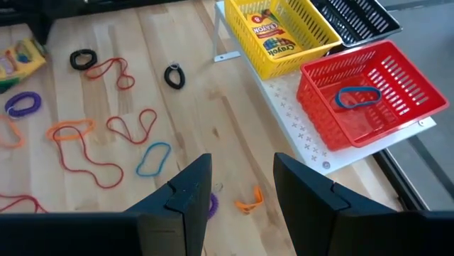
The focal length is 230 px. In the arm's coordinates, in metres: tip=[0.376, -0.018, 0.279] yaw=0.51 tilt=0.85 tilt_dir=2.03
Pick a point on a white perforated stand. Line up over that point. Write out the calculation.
White perforated stand: pixel (298, 135)
Spot straight below the gripper: (221, 224)
Gap right in the image ~ 0.090 m
Gap up in the image ~ 0.093 m
Image right, in the arm's axes = (cos(yaw), sin(yaw)) = (cos(0.51), sin(0.51)) = (0.873, 0.488)
Image up, in the arm's axes = (-sin(yaw), cos(yaw)) = (-0.488, 0.873)
Move = gap right * image right + gap up * image up = 0.090 * (0.873, 0.488) + 0.093 * (-0.488, 0.873) = (0.033, 0.125) m
Target = tip + move = (0.376, -0.018) + (0.033, 0.125) = (0.409, 0.107) m
Distance to move = sqrt(0.033**2 + 0.125**2) = 0.129 m
Already lined up (within 0.02 m)? 0.129 >= 0.02, so no
